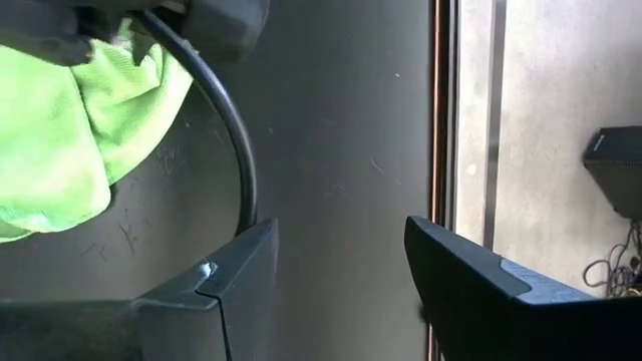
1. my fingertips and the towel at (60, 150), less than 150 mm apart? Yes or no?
No.
